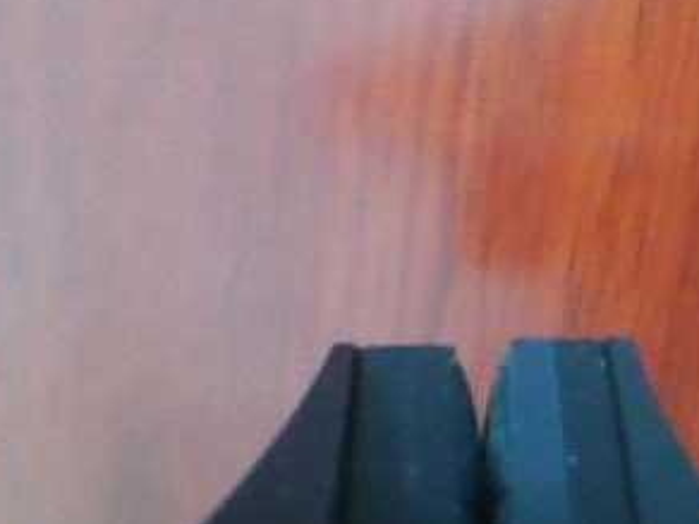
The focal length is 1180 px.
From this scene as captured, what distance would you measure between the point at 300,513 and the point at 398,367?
0.021 metres

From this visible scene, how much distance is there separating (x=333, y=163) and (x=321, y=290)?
2.2cm

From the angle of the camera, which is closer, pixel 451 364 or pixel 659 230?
pixel 451 364

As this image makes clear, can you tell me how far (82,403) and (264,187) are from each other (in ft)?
0.171

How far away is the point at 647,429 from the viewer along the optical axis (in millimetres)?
95

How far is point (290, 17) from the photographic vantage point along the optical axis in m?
0.170

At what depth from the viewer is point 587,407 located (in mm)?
96

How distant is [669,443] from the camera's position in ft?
0.309

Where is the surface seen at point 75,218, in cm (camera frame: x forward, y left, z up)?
(19.3, 4.3, 0.7)

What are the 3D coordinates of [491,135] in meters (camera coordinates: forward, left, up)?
(0.171, -0.021, 0.018)

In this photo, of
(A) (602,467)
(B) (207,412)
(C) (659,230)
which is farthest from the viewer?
(B) (207,412)

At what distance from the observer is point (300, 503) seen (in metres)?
0.086

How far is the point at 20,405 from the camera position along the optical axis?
211 mm

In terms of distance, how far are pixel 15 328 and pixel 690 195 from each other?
0.366 feet

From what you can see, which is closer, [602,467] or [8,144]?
[602,467]

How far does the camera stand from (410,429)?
96 mm

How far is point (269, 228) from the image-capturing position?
0.613 feet

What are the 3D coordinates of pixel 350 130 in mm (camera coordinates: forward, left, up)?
(175, 0, 19)

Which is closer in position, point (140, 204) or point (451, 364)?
point (451, 364)

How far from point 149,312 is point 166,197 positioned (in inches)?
0.80

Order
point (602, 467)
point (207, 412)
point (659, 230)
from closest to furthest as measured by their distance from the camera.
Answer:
1. point (602, 467)
2. point (659, 230)
3. point (207, 412)

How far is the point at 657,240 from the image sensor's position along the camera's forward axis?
172 millimetres

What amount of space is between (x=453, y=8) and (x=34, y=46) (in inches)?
2.52
